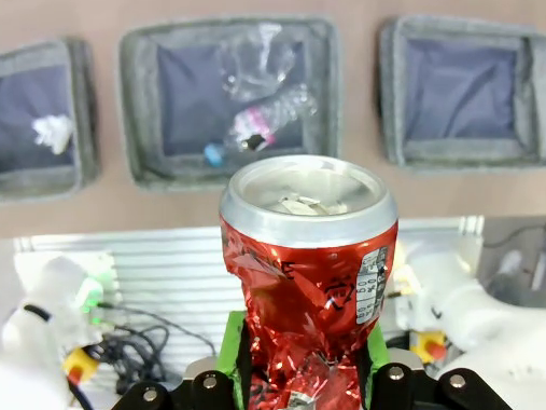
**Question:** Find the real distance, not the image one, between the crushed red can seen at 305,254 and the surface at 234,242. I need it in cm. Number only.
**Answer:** 2.3

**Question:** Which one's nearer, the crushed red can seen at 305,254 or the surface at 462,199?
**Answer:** crushed red can seen at 305,254

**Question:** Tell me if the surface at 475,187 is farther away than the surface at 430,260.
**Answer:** No.

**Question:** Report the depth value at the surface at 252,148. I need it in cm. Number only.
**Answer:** 53.6

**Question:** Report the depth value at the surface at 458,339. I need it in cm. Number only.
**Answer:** 61.8

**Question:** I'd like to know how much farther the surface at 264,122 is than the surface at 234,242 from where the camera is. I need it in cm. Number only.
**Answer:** 40.8

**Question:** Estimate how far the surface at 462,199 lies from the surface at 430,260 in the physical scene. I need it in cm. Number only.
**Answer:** 18.9

